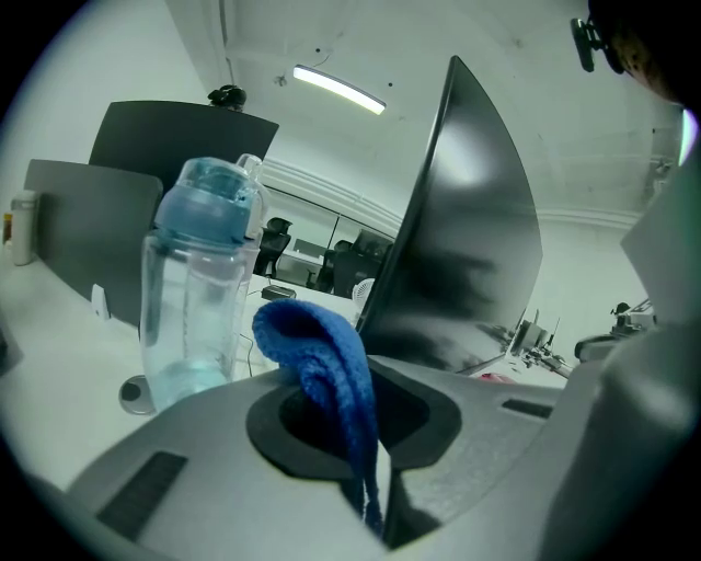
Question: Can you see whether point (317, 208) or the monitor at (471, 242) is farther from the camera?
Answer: Point (317, 208).

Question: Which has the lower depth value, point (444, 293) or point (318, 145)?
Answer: Point (444, 293).

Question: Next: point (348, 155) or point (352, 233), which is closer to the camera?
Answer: Point (348, 155).

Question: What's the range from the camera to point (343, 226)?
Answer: ~3.45m.

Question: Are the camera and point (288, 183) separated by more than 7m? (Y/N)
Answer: N.

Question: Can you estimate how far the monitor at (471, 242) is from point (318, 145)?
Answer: ~3.36m.

